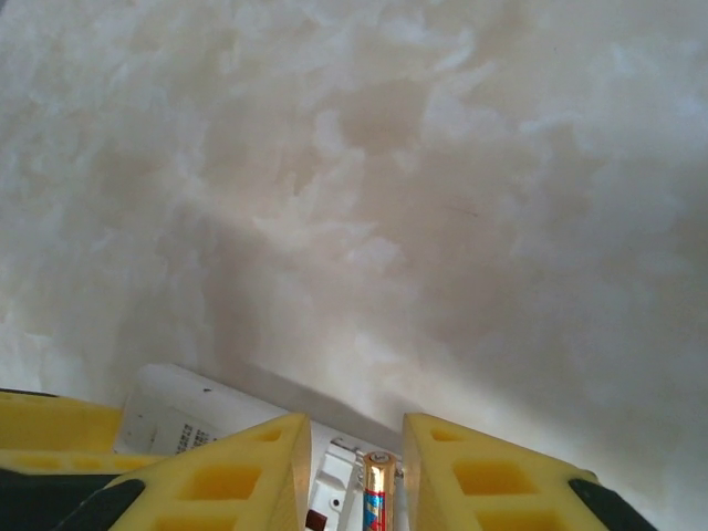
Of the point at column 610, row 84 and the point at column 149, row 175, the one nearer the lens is the point at column 610, row 84.
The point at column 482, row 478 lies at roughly 7.1 cm from the camera.
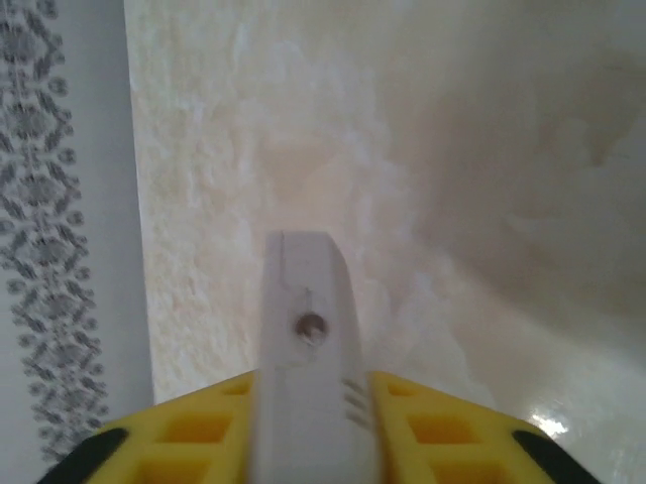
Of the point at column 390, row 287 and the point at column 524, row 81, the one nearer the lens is the point at column 524, row 81.
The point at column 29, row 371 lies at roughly 39.8 cm from the camera.
